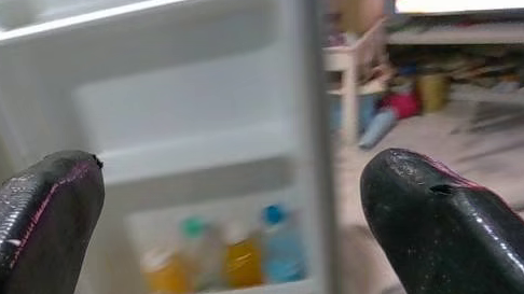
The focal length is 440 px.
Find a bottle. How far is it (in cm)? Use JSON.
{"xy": [285, 259], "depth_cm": 62.8}
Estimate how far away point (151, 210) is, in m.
0.650
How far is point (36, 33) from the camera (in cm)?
47.4
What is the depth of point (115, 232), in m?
0.663
